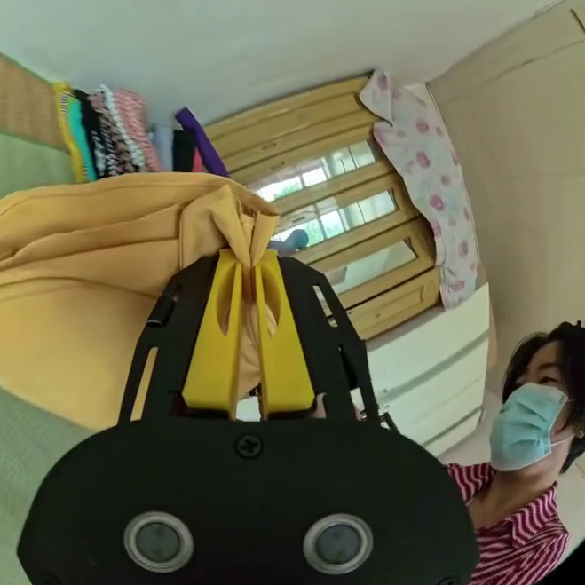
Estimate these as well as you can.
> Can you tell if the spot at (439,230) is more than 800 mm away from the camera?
Yes.
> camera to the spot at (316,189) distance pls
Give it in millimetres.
I'd say 1872 mm.
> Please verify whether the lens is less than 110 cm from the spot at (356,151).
No.
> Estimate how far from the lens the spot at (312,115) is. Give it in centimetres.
The spot at (312,115) sits about 173.1 cm away.
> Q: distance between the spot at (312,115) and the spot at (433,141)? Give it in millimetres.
Around 1118 mm, point to point.
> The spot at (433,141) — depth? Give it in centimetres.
I'd say 180.0 cm.
